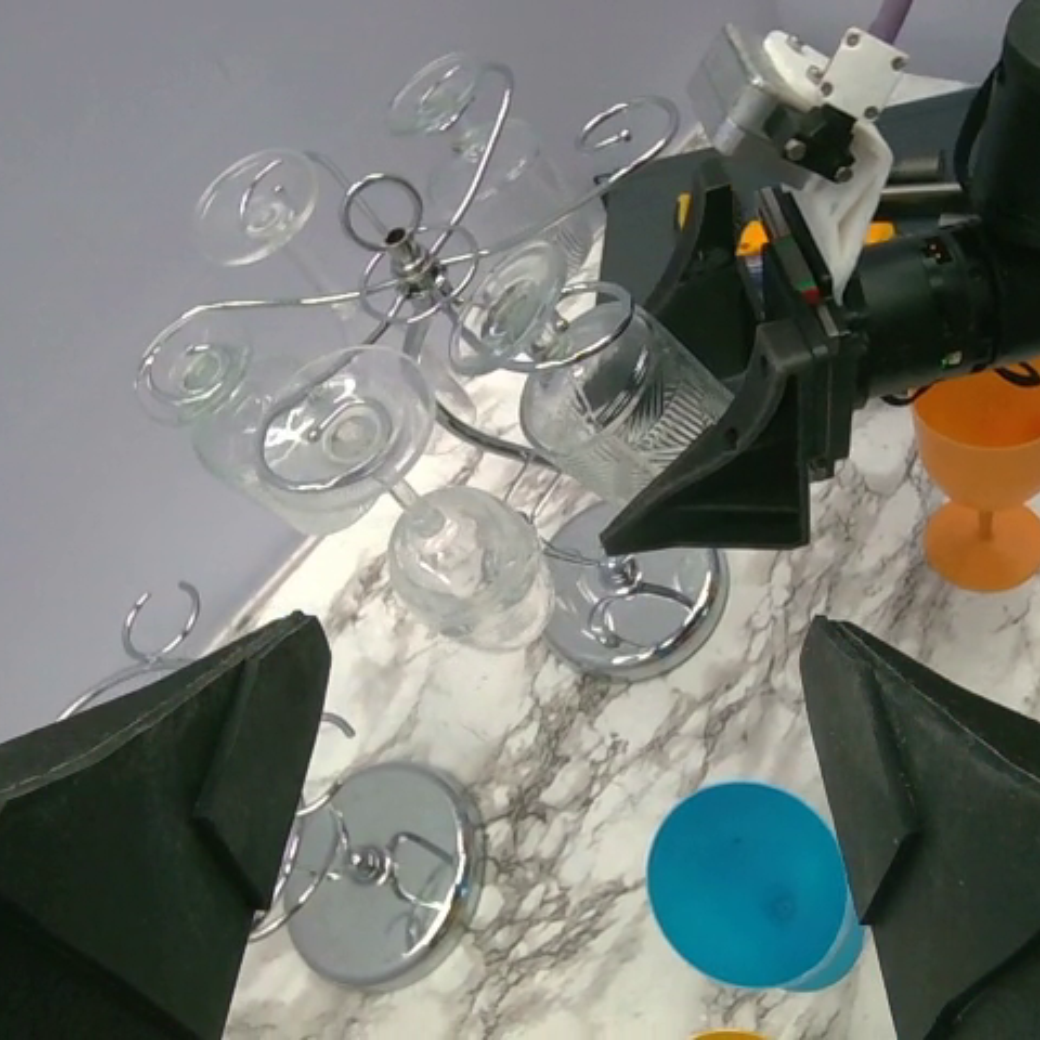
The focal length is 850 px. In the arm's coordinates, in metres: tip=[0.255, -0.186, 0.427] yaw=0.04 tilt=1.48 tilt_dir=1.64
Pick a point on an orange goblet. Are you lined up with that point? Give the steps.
Orange goblet: at (1010, 453)
Spot straight below the gripper: (805, 935)
Error right in the image: about 0.138 m
Error up in the image: about 0.195 m
Image right, in the arm's axes = (cos(yaw), sin(yaw)) = (cos(0.04), sin(0.04)) = (0.999, 0.040)
Image up, in the arm's axes = (-sin(yaw), cos(yaw)) = (-0.040, 0.999)
Move = error right * image right + error up * image up = 0.138 * (0.999, 0.040) + 0.195 * (-0.040, 0.999) = (0.130, 0.200) m
Goal = tip + move = (0.255, -0.186) + (0.130, 0.200) = (0.385, 0.014) m
Distance to move = sqrt(0.130^2 + 0.200^2) = 0.239 m
Lined up (within 0.02 m)? 0.239 >= 0.02, so no
